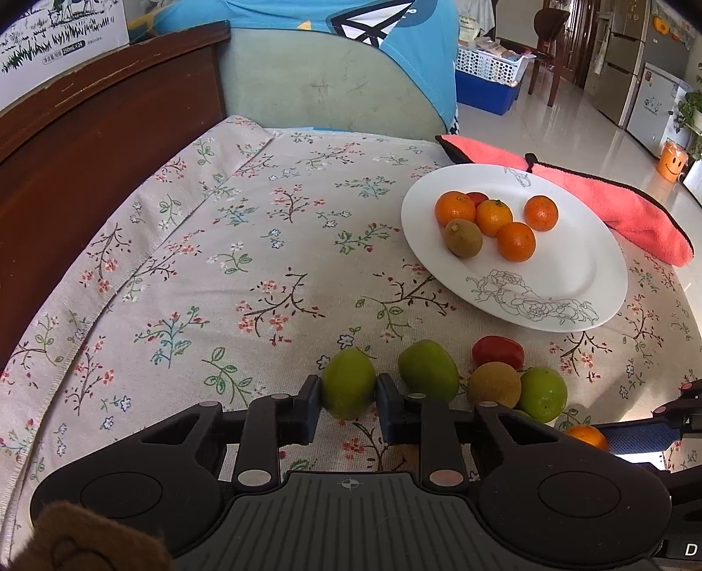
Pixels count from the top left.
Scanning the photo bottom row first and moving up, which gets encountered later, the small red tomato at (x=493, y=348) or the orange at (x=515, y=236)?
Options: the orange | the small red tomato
the orange
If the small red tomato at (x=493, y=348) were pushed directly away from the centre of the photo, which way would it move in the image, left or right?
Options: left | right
right
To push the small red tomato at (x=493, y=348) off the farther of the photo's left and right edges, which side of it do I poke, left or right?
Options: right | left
right
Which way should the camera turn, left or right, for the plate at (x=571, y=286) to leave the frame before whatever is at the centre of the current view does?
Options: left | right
left
